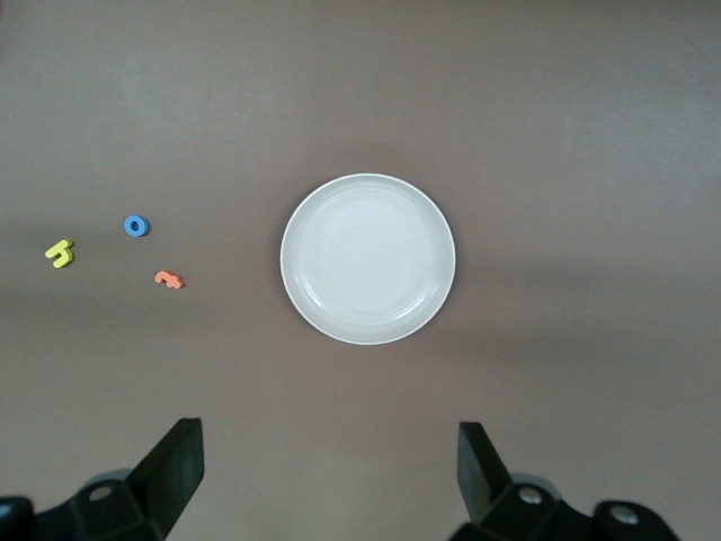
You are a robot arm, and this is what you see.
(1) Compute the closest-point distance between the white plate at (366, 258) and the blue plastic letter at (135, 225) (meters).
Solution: 0.163
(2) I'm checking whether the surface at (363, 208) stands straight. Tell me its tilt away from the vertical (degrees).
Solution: 86
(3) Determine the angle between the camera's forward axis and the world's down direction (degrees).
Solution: 13
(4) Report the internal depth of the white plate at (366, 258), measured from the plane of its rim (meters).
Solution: 0.019
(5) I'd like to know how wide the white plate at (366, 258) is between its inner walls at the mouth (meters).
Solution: 0.188
